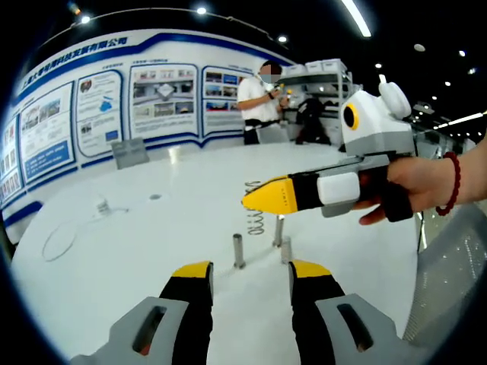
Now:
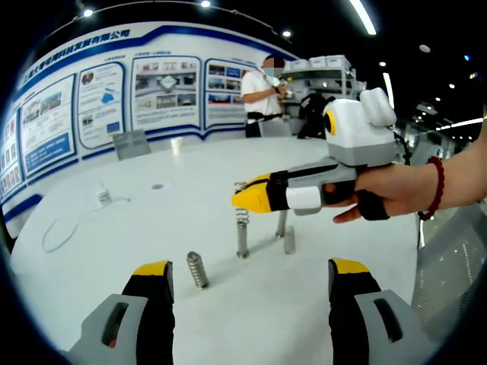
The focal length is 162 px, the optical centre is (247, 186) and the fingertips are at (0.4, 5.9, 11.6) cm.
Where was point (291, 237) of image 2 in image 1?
[288, 247]
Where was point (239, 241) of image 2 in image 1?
[235, 253]
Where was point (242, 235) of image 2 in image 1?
[238, 247]
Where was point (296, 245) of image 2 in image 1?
[293, 255]
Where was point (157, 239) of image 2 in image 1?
[156, 250]
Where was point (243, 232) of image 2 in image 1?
[239, 244]
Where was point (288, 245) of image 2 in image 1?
[285, 255]
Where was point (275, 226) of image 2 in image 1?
[272, 236]
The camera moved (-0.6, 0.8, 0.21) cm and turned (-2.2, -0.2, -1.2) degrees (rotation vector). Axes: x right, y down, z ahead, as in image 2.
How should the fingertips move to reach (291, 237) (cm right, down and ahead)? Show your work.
In image 1: (288, 247)
Lens distortion: small
With the camera's turn undone = (288, 247) rotated by (2.2, 0.2, 1.2) degrees = (287, 241)
Shift in x = 287 - 291 = -4 px, too small to triangulate
Depth by eye: about 24.1 cm
Right of the camera: about 7.0 cm
Down from the camera: about 8.1 cm
From the fingertips = (right, down, depth) - fingertips = (7.0, 8.1, 24.1) - (0.4, 5.9, 11.6) = (6.6, 2.2, 12.5) cm
Between the fingers? no
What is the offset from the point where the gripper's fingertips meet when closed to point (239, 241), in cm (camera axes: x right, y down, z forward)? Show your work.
In image 1: (235, 253)
Lens distortion: small
With the camera's turn undone = (235, 253) rotated by (2.2, 0.2, 1.2) degrees = (234, 246)
Shift in x = 234 - 239 = -5 px, too small to triangulate
Depth by eye: about 20.3 cm
Right of the camera: about -1.1 cm
Down from the camera: about 7.2 cm
From the fingertips = (right, down, depth) - fingertips = (-1.1, 7.2, 20.3) - (0.4, 5.9, 11.6) = (-1.5, 1.3, 8.7) cm
Between the fingers? no
